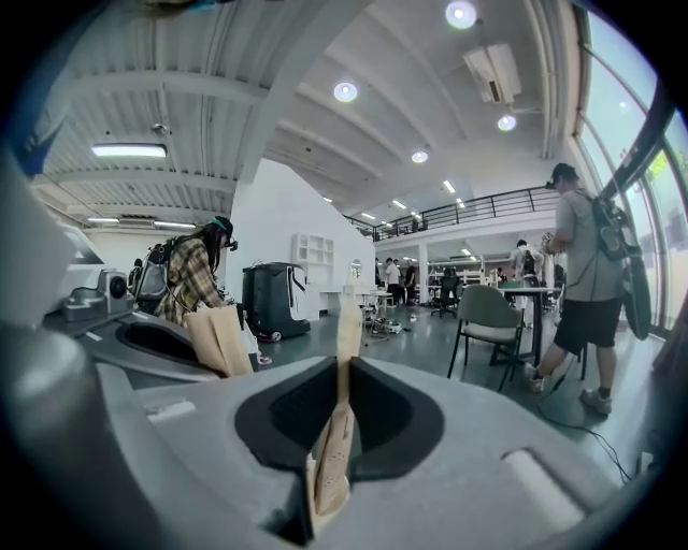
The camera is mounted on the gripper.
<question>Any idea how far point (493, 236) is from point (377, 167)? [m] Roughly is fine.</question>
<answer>5.57 meters</answer>
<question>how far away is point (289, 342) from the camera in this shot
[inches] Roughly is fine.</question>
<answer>78 inches or so.</answer>
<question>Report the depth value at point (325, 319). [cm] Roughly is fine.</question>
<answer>It's 342 centimeters away.</answer>
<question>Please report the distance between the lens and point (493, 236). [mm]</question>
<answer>Approximately 4188 millimeters.</answer>
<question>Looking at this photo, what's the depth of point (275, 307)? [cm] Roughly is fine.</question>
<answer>That's 200 centimeters.</answer>
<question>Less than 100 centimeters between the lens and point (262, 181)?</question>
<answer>nope</answer>
